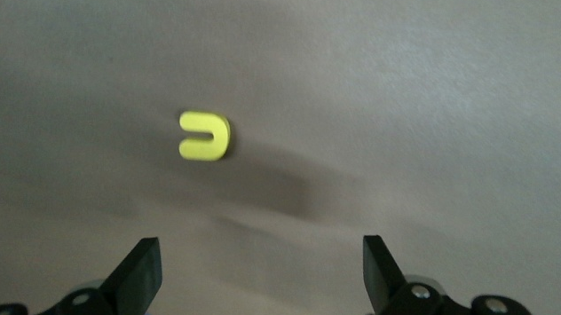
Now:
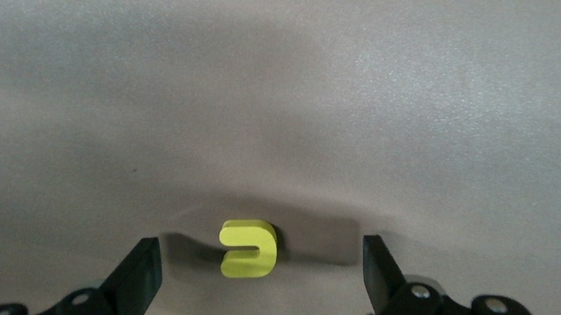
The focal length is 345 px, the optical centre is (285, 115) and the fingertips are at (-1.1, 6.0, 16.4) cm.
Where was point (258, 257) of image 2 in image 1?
[212, 143]
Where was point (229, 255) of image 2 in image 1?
[187, 140]
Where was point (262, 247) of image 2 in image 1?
[216, 133]
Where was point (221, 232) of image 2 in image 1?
[182, 118]
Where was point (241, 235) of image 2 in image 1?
[199, 121]
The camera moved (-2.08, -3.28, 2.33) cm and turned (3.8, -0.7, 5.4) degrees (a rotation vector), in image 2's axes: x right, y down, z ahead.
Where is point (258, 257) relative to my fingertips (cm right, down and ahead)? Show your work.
Same point in image 1: (212, 143)
Lens distortion: small
Corrected for the turn = (212, 143) rotated by (-3.8, 0.7, -5.4) degrees = (220, 173)
Disparity in y = 173 − 257 = -84 px
Pixels from centre = 173 − 115 = 58 px
Depth = (focal length × move down − pixels from centre × move ahead) ÷ disparity = (345 × (-3.28) − 58 × 2.33) ÷ (-84) = (-1131.6 − 135.14) ÷ (-84) = -1266.74 ÷ (-84) = 15.1 cm
Right of the camera = (x − centre x) × depth ÷ focal length = (258 − 285) × 15.1 ÷ 345 = -1.2 cm
Down from the camera = (y − centre y) × depth ÷ focal length = (257 − 115) × 15.1 ÷ 345 = 6.2 cm
From the fingertips = (right, down, depth) − fingertips = (-1.2, 6.2, 15.1) − (-1.1, 6.0, 16.4) = (-0.1, 0.2, -1.3) cm
Would the fingertips close on that exact spot? yes
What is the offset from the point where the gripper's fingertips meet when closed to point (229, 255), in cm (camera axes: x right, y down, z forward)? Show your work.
Same point in image 1: (187, 140)
Lens distortion: small
Corrected for the turn = (187, 140) rotated by (-3.8, 0.7, -5.4) degrees = (195, 172)
Disparity in y = 172 − 255 = -83 px
Pixels from centre = 172 − 115 = 57 px
Depth = (focal length × move down − pixels from centre × move ahead) ÷ disparity = (345 × (-3.28) − 57 × 2.33) ÷ (-83) = (-1131.6 − 132.81) ÷ (-83) = -1264.41 ÷ (-83) = 15.2 cm
Right of the camera = (x − centre x) × depth ÷ focal length = (229 − 285) × 15.2 ÷ 345 = -2.5 cm
Down from the camera = (y − centre y) × depth ÷ focal length = (255 − 115) × 15.2 ÷ 345 = 6.2 cm
From the fingertips = (right, down, depth) − fingertips = (-2.5, 6.2, 15.2) − (-1.1, 6.0, 16.4) = (-1.4, 0.2, -1.2) cm
Would the fingertips close on that exact spot? yes
